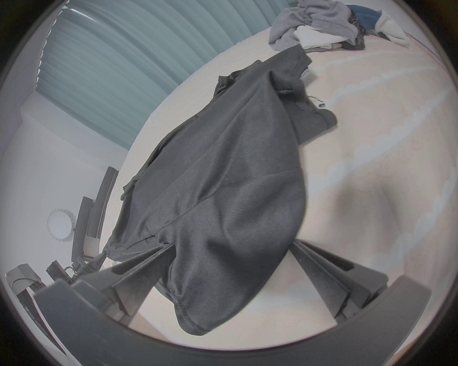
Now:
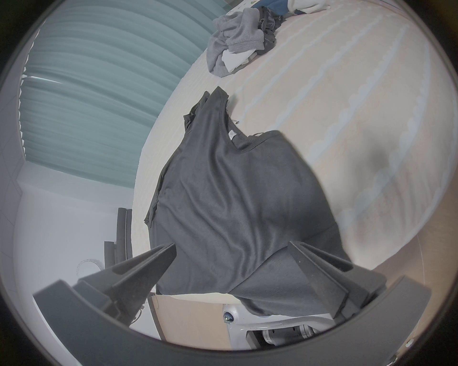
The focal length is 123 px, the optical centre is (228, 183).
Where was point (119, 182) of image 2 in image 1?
[118, 140]
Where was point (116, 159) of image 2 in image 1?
[123, 116]
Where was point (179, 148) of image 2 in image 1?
[196, 116]
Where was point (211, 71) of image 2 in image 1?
[272, 43]
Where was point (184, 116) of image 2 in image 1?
[220, 78]
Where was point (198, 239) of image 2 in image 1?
[186, 281]
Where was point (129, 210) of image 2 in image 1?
[117, 172]
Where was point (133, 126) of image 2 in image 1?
[151, 87]
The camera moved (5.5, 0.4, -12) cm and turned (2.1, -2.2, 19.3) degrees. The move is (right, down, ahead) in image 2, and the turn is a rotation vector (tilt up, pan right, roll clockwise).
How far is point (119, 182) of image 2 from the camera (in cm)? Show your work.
Match in image 1: (118, 140)
Lens distortion: too large to triangulate
Estimated depth: about 192.2 cm
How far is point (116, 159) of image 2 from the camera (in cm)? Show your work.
Match in image 1: (123, 116)
Lens distortion: too large to triangulate
Estimated depth: about 154.9 cm
